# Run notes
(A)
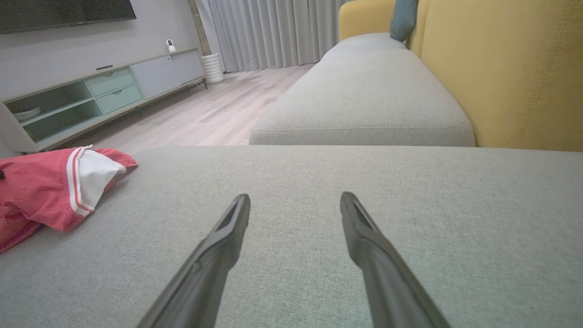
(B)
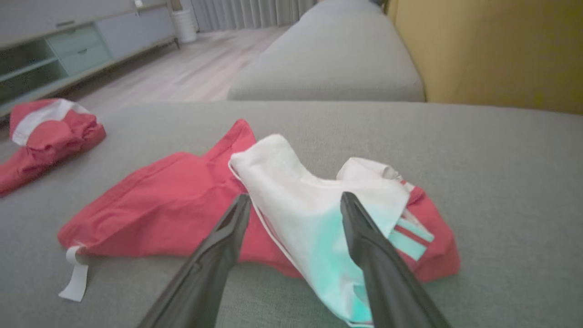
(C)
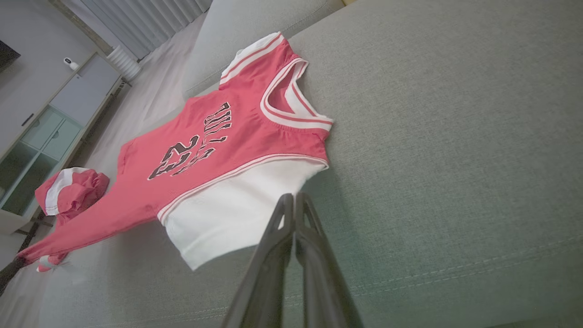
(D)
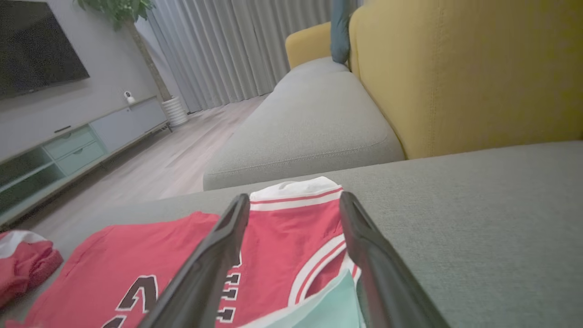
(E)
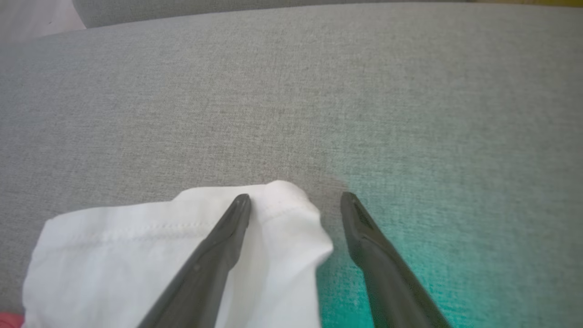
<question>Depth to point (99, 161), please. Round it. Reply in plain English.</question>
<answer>5 inches, roughly.</answer>
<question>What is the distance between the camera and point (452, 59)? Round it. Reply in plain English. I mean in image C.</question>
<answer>The depth is 9 inches.</answer>
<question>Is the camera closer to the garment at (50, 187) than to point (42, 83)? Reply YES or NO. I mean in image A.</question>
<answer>YES</answer>
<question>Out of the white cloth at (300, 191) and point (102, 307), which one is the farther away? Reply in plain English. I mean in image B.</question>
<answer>That's point (102, 307).</answer>
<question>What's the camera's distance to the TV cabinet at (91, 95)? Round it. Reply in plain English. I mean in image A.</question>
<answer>It's about 69 inches away.</answer>
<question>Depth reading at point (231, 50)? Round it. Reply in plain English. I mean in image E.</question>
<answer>Close to 6 inches.</answer>
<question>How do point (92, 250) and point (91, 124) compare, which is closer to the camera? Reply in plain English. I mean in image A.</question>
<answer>Going with point (92, 250).</answer>
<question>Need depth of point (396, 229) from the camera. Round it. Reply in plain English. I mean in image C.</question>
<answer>I'd say 7 inches.</answer>
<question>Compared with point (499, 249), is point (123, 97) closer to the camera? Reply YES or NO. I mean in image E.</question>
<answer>NO</answer>
